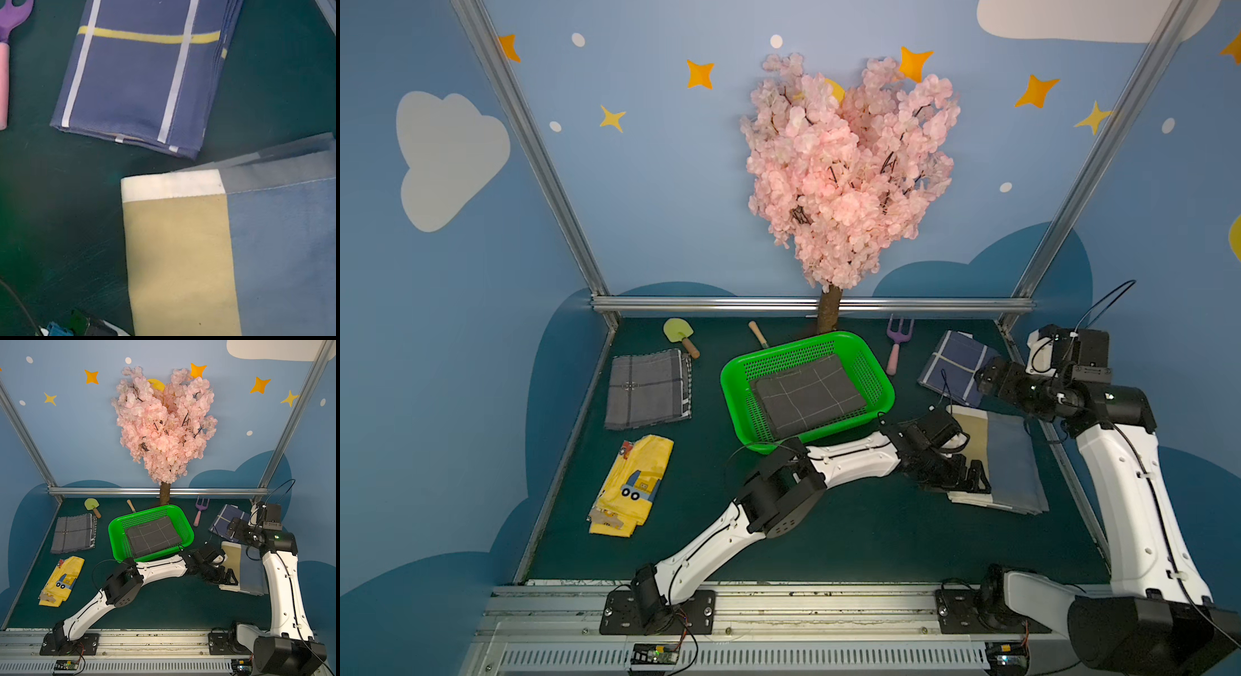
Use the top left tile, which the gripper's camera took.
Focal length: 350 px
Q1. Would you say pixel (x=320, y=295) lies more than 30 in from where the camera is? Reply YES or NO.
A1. NO.

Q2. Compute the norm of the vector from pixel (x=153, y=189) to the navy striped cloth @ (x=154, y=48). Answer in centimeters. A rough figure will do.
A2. About 14 cm.

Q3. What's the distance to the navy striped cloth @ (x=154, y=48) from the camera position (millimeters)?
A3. About 402 mm.

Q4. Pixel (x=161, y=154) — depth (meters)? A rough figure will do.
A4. About 0.38 m.

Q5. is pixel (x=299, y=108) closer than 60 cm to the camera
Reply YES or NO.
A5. YES.

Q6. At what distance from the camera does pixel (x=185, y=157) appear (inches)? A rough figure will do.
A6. About 15 in.

